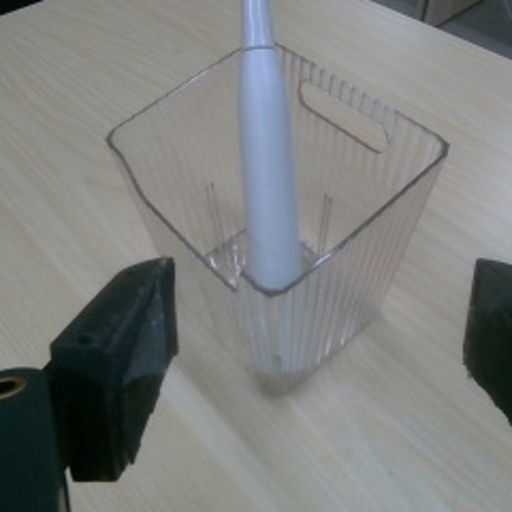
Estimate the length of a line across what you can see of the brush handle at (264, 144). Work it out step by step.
True span ≈ 2.2 cm
Edges: (241, 146), (290, 142)
Apparent span = sqrt((290 - 241)^2 + (146 - 142)^2) = 49 px
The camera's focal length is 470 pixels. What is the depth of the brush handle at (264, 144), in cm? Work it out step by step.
Depth = focal length * true span / apparent span = 470 * 2.2 / 49 = 21.1 cm
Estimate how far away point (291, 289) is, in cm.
14.6
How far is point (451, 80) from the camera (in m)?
0.397
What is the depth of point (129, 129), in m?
0.198
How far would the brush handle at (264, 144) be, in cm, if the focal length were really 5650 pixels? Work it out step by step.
Depth = focal length * true span / apparent span = 5650 * 2.2 / 49 = 253.7 cm
